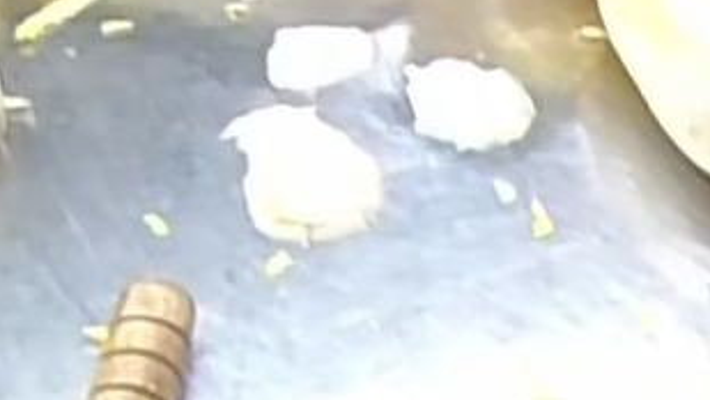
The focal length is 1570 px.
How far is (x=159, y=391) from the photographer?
483mm

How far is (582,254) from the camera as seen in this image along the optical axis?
560 mm

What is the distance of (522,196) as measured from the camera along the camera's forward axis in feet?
1.89

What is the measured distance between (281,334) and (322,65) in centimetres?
13.3

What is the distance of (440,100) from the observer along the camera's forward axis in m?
0.60

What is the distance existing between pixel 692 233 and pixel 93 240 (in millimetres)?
214

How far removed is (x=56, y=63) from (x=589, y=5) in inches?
8.66

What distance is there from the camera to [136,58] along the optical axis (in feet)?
2.01

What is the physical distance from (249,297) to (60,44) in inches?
5.93

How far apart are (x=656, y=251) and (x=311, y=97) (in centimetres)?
14.4

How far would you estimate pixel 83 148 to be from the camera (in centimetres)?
58.0

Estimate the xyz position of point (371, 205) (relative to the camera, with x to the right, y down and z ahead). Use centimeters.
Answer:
(0.6, 0.2, 56.8)

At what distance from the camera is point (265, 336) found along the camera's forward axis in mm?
525

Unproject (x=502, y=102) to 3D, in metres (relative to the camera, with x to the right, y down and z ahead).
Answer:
(0.057, -0.038, 0.605)

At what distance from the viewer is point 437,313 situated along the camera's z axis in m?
0.53

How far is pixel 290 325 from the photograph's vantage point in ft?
1.73

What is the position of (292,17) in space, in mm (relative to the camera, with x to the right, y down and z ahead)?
(-25, -75, 643)

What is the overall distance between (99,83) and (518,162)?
0.16 m
